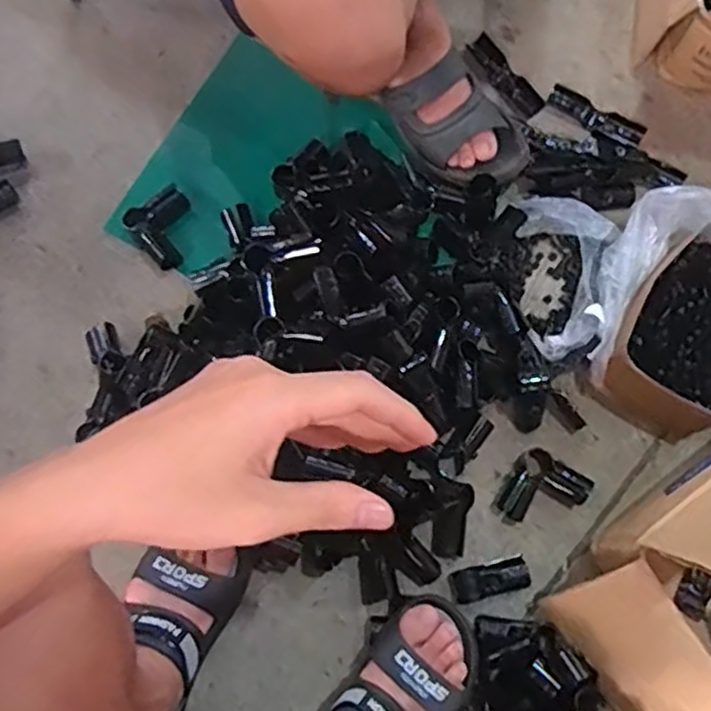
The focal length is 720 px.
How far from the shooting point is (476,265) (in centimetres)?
85.7

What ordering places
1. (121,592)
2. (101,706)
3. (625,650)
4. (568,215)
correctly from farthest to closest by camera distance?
(568,215), (121,592), (625,650), (101,706)

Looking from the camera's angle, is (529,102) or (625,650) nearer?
(625,650)

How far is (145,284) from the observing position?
0.85m

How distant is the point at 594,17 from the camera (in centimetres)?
95.7

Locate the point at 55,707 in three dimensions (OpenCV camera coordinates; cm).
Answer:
(-16.0, 18.8, 38.2)

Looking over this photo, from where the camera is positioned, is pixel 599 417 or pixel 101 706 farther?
pixel 599 417

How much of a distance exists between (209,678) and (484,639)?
0.29 meters

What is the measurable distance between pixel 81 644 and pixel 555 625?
52.7cm

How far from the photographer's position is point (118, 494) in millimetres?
291

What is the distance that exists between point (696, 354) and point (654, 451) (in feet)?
0.40

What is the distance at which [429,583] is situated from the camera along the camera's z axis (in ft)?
2.54

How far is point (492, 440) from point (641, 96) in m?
0.49

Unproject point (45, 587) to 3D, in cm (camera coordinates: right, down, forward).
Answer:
(-16.0, 12.0, 37.0)

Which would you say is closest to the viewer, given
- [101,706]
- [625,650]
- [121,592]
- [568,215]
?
[101,706]

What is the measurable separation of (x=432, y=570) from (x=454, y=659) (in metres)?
0.09

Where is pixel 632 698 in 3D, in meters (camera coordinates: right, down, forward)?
(0.272, 0.337, 0.705)

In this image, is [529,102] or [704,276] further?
[529,102]

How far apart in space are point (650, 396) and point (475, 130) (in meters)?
0.37

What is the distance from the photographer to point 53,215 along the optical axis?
2.891 feet

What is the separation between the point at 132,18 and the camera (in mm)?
922

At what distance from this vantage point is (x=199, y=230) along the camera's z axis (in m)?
0.87

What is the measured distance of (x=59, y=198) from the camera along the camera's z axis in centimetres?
88.6
